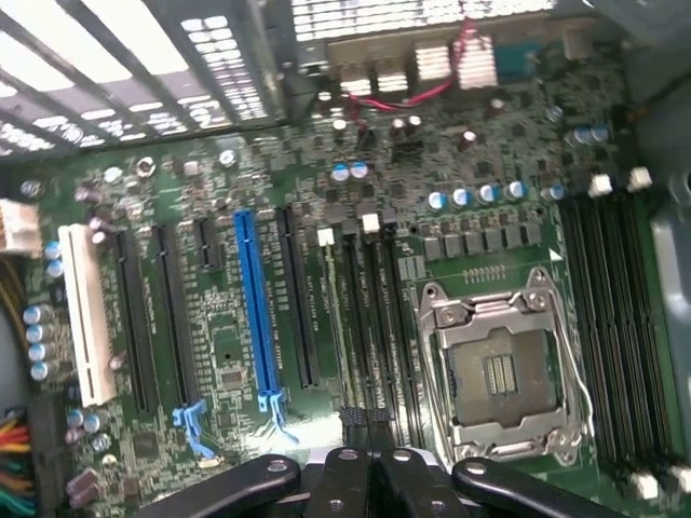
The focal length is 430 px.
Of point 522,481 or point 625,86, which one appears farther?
point 625,86

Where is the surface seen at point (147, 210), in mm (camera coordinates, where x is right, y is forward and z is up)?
(-101, 216, 27)

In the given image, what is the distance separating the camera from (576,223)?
217 mm

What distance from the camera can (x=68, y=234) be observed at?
20.2cm

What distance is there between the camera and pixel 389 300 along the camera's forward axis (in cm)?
21.7

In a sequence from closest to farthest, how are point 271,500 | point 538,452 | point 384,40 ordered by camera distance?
point 271,500, point 384,40, point 538,452

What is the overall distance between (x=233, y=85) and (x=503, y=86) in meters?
0.141

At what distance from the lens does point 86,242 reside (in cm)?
20.7

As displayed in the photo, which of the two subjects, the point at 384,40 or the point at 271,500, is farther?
the point at 384,40

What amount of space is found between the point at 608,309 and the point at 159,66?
0.231 meters

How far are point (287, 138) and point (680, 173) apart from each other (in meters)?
0.192

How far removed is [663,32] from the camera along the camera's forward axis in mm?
168

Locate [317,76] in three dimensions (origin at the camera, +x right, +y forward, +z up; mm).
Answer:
(-13, 200, 89)

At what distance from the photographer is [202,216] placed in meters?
0.217

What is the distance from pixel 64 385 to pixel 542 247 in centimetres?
25.3

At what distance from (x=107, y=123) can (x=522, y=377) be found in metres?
0.232

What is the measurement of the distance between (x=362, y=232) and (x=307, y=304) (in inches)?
1.78

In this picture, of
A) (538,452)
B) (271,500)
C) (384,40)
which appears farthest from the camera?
(538,452)

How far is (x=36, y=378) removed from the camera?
0.671ft

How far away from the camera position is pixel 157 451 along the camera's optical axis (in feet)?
0.700

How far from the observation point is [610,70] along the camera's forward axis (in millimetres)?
224

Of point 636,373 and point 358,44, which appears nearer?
point 358,44

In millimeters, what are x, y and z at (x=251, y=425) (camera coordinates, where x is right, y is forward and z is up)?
(-47, 215, -82)
